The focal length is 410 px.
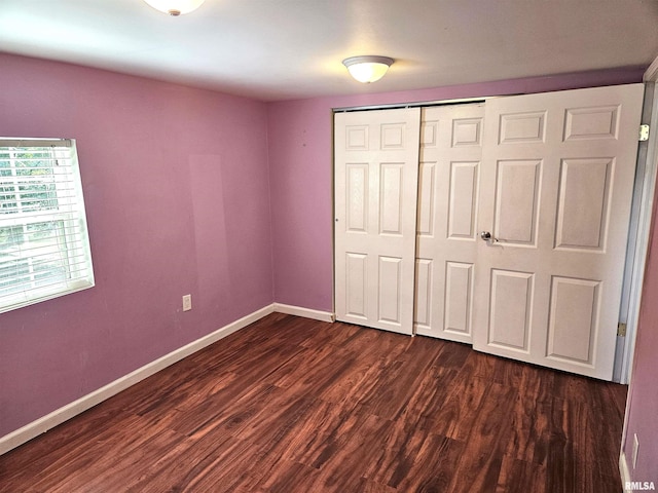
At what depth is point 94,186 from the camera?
255cm

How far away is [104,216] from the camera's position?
2627 millimetres

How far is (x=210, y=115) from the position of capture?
3.34 m

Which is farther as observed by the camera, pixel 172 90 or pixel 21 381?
pixel 172 90

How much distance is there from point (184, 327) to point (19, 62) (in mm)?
2049

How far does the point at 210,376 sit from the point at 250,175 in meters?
1.84

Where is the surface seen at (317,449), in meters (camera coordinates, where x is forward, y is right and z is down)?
(2.24, -0.06, 1.11)

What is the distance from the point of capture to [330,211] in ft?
12.7

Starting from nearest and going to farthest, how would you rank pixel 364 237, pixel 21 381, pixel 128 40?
pixel 128 40, pixel 21 381, pixel 364 237

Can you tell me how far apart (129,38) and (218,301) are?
2.26m

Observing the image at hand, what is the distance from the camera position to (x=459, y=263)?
343cm

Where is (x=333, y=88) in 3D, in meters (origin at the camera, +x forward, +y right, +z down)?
(3.29, 0.04, -1.27)

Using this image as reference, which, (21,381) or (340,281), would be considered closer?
(21,381)

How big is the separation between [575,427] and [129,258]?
3.01 m

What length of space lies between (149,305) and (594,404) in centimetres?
309

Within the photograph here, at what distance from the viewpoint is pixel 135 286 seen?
287cm

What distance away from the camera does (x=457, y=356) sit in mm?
3295

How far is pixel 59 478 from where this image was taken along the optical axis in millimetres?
2043

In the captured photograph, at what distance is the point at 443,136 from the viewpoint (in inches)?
130

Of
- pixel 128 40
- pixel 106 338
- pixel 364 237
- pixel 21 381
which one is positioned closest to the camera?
pixel 128 40

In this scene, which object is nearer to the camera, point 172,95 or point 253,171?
point 172,95

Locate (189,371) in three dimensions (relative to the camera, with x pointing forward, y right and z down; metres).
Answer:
(3.11, -1.06, 0.95)

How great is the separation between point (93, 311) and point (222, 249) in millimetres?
1214
